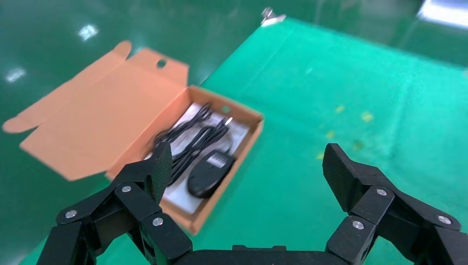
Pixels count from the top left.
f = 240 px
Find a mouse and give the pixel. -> (210, 172)
